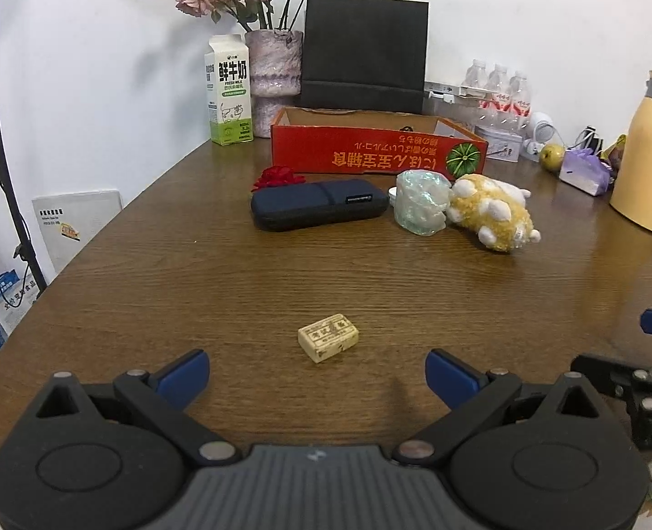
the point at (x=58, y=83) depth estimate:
66 centimeters
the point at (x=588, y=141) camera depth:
65 centimeters
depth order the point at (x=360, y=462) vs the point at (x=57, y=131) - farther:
the point at (x=57, y=131)
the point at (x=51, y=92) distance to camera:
67 centimeters
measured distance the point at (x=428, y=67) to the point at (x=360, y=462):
85 centimeters
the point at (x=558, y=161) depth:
61 centimeters
